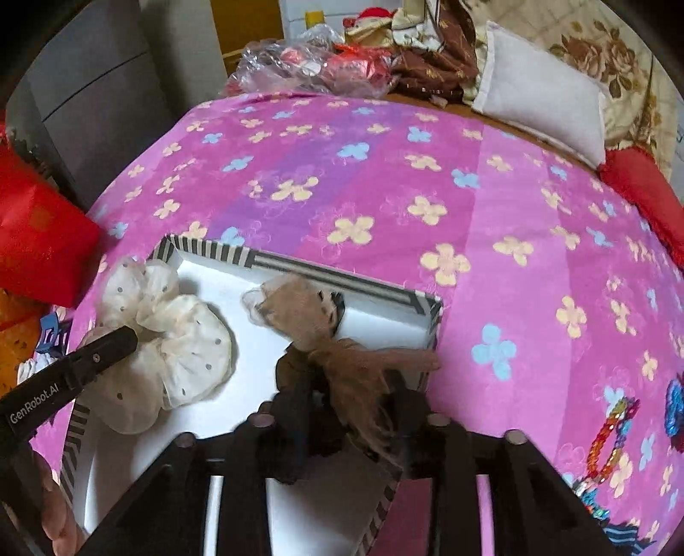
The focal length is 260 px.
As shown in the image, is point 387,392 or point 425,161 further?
point 425,161

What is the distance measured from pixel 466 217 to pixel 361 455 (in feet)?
0.713

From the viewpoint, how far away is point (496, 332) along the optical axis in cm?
16.5

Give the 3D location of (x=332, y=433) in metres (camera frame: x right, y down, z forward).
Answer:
(-0.005, 0.058, 0.108)

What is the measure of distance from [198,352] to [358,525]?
14.4cm

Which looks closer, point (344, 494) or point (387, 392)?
point (387, 392)

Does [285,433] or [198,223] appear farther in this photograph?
[198,223]

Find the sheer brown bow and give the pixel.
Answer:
(325, 338)

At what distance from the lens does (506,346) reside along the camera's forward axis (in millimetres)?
159

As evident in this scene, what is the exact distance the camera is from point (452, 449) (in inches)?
2.42

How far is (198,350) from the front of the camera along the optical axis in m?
0.148

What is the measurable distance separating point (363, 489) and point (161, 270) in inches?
7.75

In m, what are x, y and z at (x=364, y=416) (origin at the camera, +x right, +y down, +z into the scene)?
(0.008, 0.044, 0.096)

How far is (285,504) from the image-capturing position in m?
0.118

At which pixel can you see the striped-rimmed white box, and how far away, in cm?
[299,267], 16.0 cm

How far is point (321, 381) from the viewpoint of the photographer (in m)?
0.112

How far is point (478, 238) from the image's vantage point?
208 millimetres

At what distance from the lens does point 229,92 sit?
51.2 cm

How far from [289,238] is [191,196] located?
170mm
